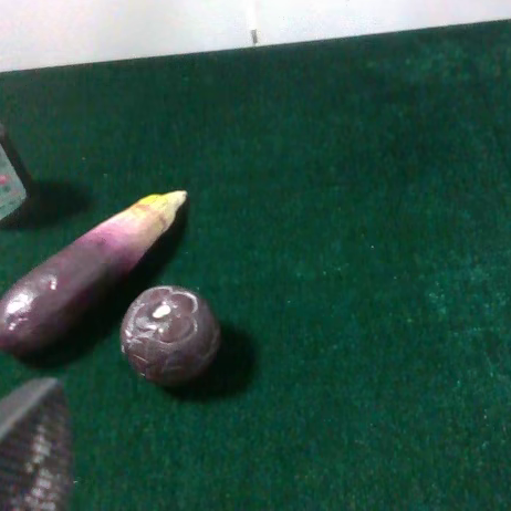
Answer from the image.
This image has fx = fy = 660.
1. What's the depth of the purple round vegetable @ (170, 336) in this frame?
Somewhere near 38.4 centimeters.
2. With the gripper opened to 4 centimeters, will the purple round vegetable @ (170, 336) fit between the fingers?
nope
